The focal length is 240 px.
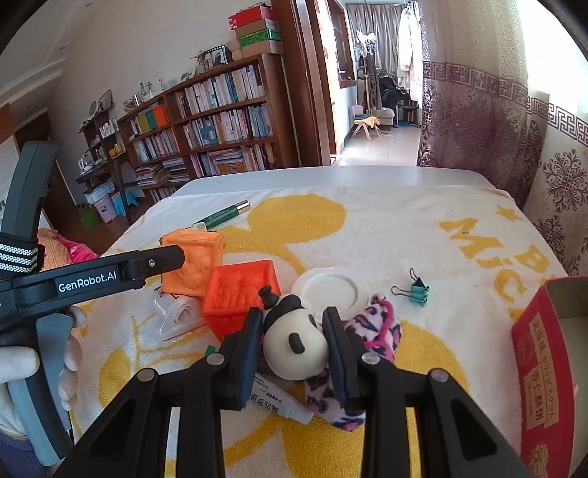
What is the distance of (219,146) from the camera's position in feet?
4.752

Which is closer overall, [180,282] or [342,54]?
[180,282]

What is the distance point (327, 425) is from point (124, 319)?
250 millimetres

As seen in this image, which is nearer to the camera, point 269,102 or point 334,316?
point 334,316

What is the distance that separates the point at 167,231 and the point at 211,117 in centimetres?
129.5

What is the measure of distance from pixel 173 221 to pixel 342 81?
3.192m

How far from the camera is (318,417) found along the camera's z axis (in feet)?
0.412

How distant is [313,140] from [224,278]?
141.0 cm

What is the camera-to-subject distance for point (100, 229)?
222.8 centimetres

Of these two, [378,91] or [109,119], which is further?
[378,91]

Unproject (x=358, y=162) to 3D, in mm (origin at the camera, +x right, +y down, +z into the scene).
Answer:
(697, -838, 2420)

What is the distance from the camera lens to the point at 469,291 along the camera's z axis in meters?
0.184

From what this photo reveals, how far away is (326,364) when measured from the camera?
3.57 inches

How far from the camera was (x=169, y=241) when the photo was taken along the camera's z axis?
0.624 ft

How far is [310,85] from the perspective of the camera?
3.913ft

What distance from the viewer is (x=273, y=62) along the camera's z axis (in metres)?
1.047

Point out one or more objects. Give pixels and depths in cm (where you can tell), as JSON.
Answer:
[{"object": "white tube", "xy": [280, 405], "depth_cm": 12.7}, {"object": "white lid", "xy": [331, 288], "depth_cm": 20.1}, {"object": "pink leopard pouch", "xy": [373, 337]}, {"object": "red cardboard box", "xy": [541, 360]}, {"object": "teal binder clip", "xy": [419, 291], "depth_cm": 18.1}, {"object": "black-and-white panda toy", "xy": [296, 357], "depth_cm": 8.7}]

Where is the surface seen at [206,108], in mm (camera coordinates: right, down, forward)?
(-573, -876, 1325)
